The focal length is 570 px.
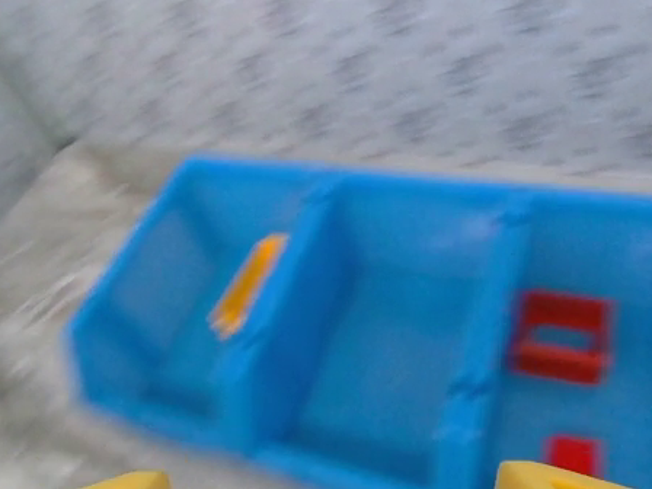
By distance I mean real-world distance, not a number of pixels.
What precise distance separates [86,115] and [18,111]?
0.312ft

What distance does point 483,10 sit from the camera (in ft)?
1.63

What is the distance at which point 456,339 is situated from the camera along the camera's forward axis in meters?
0.47

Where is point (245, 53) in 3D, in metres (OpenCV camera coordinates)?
(-0.087, -0.204, 0.620)

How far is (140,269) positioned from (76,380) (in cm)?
10.4

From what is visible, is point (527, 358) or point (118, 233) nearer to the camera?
point (527, 358)

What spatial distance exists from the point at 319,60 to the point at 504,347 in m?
0.36

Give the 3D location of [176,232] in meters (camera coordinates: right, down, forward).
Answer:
(-0.138, -0.011, 0.528)

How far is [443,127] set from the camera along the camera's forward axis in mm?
602

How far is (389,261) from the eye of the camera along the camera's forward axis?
529 mm

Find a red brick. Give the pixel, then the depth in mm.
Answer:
(571, 456), 375 mm

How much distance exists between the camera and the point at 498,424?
0.42m

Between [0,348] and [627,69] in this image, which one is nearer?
[627,69]

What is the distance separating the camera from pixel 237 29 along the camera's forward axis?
60.0 cm

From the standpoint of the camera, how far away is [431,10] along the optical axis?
20.19 inches

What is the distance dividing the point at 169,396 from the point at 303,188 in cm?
22.1

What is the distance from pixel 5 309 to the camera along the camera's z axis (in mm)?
627

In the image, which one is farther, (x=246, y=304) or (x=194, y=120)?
(x=194, y=120)

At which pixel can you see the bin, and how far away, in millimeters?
(405, 322), 497 millimeters
